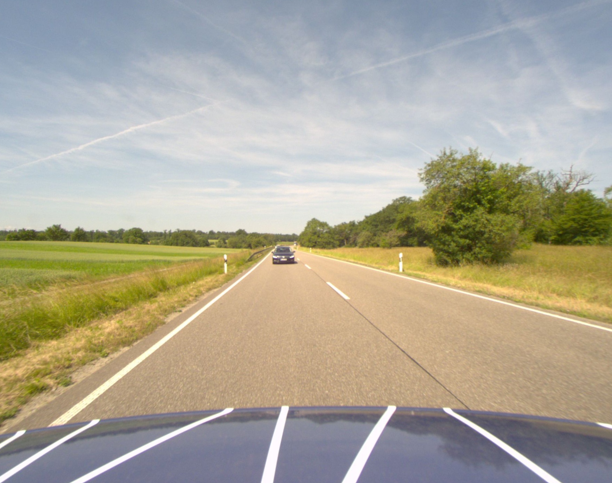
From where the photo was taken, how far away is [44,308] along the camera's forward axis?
632 cm

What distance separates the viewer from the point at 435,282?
1323 cm

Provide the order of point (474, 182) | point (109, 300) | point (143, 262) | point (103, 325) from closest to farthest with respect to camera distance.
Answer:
point (103, 325), point (109, 300), point (474, 182), point (143, 262)

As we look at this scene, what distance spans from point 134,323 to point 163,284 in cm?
514

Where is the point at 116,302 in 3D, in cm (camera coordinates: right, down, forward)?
(-533, 171, 844)

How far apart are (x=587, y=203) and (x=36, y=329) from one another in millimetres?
78551

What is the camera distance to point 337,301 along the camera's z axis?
9106mm

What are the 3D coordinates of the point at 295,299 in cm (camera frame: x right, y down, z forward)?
(-38, 178, 968)

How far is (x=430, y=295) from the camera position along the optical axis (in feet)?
34.0

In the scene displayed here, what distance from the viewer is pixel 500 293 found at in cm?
1066

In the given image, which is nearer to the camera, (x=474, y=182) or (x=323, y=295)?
(x=323, y=295)

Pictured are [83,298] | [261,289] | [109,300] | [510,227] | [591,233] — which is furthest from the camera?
[591,233]

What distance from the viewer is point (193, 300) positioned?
964cm

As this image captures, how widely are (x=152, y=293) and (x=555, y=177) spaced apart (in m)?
88.3

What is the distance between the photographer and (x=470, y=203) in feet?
74.4

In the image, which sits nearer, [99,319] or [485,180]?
[99,319]

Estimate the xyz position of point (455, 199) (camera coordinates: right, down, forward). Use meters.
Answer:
(10.71, -3.00, 23.84)

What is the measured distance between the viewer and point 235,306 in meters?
8.76

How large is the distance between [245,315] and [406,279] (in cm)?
949

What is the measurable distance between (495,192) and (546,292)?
45.0ft

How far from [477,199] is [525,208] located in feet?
8.83

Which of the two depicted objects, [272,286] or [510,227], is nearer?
[272,286]

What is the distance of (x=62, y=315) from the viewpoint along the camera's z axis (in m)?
6.37
